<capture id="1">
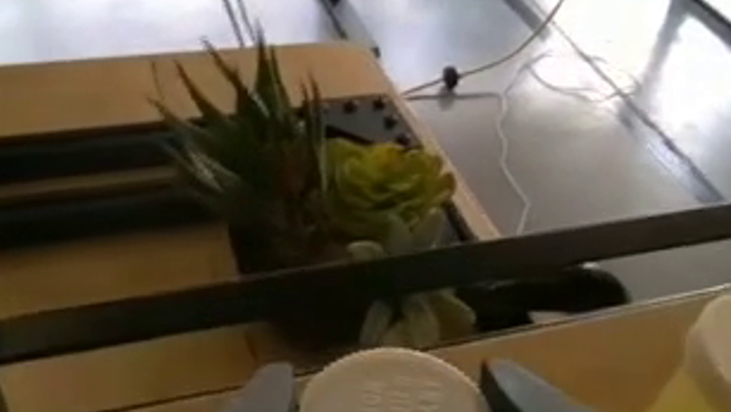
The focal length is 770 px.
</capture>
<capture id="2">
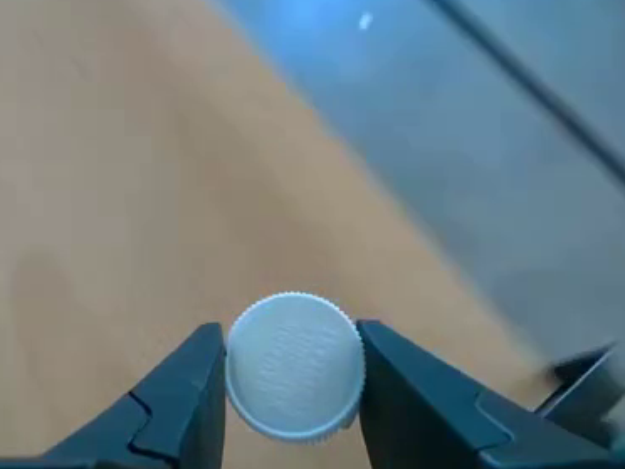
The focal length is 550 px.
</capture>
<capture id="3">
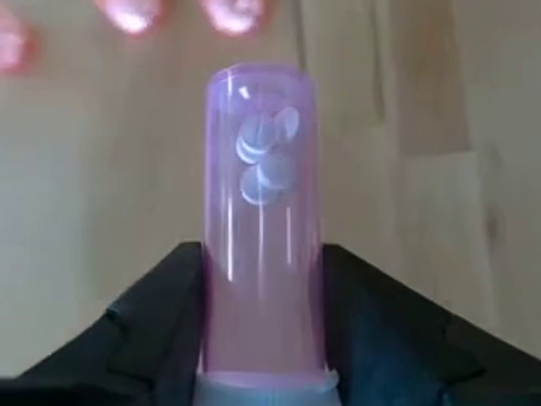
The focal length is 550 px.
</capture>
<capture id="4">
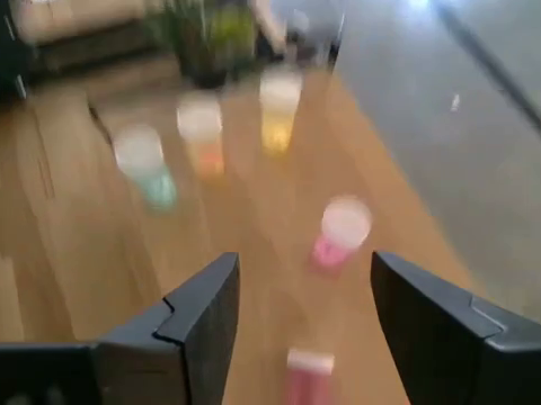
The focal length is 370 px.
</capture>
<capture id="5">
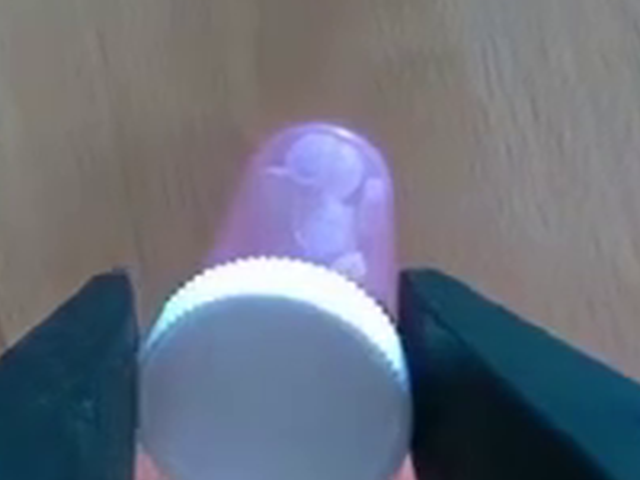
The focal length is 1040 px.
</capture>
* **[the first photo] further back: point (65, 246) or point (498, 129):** Point (498, 129)
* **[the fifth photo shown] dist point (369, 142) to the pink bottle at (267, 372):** 0.2 m
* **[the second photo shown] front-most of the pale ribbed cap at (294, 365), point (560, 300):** The pale ribbed cap at (294, 365)
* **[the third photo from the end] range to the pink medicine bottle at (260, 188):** 0.1 m
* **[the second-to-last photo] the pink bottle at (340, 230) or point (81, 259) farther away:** Point (81, 259)
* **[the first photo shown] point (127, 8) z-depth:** 2.4 m
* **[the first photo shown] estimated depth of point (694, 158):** 2.2 m
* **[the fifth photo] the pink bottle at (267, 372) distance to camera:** 0.1 m
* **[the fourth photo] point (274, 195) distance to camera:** 0.3 m
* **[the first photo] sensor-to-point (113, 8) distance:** 2.4 m
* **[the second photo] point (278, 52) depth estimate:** 1.6 m
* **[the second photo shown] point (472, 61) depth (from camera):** 1.7 m
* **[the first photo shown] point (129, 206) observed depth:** 0.4 m
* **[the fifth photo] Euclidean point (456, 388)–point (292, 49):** 0.2 m
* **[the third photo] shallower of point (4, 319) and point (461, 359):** Point (461, 359)
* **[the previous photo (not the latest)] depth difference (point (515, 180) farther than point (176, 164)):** 1.2 m
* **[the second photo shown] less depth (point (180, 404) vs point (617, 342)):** Point (180, 404)
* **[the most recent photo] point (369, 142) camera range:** 0.3 m
